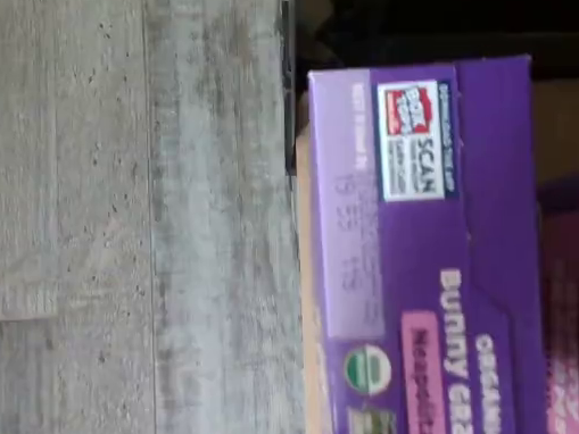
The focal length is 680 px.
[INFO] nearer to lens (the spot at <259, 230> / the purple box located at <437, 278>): the purple box located at <437, 278>
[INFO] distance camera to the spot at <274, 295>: 416 millimeters
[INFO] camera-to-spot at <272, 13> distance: 434 millimeters
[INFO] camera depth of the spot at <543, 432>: 140 millimeters
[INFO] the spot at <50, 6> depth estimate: 432 millimeters
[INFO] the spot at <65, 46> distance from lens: 429 millimeters
